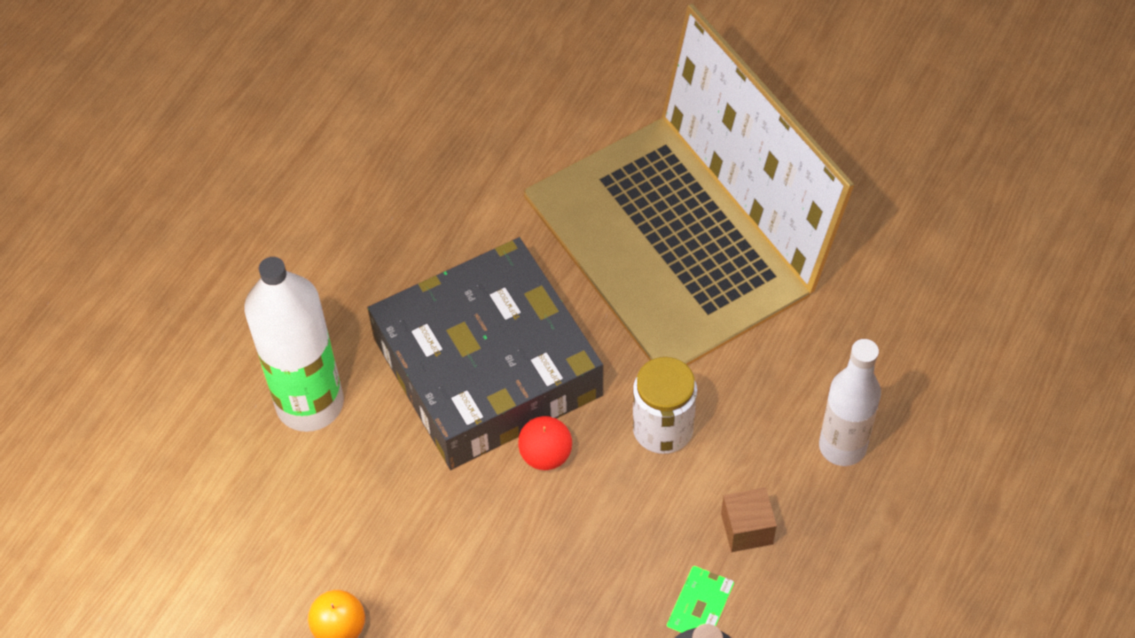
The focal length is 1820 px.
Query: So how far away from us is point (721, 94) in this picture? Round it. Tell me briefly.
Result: Around 8 ft.
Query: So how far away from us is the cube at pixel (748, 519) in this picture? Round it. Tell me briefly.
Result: Around 7 ft.
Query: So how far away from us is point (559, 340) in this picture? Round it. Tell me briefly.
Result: Around 7 ft.
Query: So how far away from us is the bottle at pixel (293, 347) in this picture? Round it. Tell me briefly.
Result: Around 7 ft.
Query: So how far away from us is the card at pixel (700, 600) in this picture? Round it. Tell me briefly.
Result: Around 7 ft.
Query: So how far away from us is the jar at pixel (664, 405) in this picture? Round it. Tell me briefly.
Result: Around 7 ft.
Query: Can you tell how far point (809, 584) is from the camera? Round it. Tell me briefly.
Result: That's 7 ft.
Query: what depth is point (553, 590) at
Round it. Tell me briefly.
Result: 7 ft from the camera.
